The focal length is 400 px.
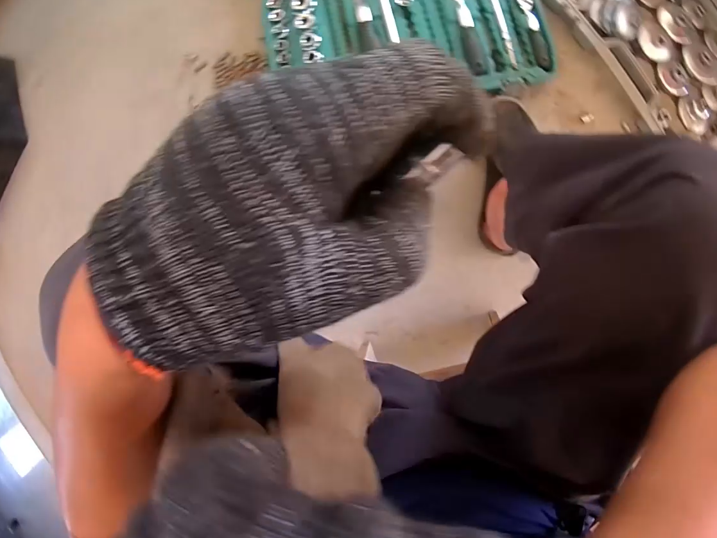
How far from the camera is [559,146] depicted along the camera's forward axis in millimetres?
366

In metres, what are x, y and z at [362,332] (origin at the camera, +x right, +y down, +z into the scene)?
(0.007, 0.115, 0.716)

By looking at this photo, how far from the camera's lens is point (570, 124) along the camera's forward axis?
1.887 ft

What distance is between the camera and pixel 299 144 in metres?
0.09

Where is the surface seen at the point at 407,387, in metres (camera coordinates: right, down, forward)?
(0.046, 0.119, 0.383)

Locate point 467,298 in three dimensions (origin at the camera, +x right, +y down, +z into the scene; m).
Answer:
(0.193, 0.052, 0.686)

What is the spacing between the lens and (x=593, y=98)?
0.56 metres

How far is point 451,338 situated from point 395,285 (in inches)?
23.90

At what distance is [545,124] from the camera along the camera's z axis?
592mm

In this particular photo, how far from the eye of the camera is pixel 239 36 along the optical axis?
2.135 ft

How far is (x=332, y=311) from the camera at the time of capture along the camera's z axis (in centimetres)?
12.2

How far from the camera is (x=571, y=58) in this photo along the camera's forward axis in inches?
21.59

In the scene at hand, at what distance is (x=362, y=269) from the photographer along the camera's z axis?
120mm
